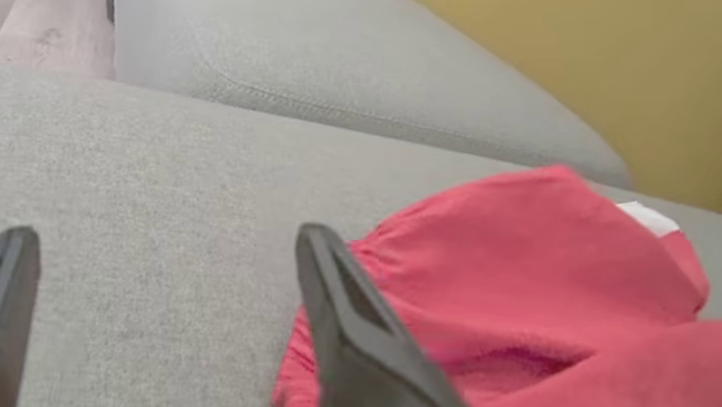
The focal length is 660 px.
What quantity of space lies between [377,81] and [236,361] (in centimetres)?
54.9

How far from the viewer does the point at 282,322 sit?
0.853 ft

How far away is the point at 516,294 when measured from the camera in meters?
0.275

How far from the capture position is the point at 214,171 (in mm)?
345

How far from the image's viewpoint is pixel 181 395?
209 millimetres

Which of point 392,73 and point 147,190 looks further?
point 392,73

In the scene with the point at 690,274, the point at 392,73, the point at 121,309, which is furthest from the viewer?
the point at 392,73

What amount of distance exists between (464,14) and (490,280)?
115.9cm

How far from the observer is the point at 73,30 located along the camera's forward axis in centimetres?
154.5

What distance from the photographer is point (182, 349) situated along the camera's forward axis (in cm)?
22.6

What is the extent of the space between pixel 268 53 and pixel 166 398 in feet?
1.797

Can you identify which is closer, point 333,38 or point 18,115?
point 18,115

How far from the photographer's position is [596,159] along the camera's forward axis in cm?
84.9

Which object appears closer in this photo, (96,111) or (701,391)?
(701,391)

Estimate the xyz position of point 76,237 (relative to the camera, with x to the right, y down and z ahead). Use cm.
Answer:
(-11.2, 1.4, 24.9)

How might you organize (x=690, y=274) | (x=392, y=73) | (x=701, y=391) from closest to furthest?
1. (x=701, y=391)
2. (x=690, y=274)
3. (x=392, y=73)

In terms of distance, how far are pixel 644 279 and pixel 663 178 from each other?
667 mm

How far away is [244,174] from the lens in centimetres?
35.5

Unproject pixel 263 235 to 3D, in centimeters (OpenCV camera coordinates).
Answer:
(-4.4, 1.5, 30.7)

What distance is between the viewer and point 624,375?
24.4 cm

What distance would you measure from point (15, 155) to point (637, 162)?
2.709 feet

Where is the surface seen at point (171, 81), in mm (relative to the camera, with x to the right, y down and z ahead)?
(-202, -134, 700)

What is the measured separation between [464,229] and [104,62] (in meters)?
1.373
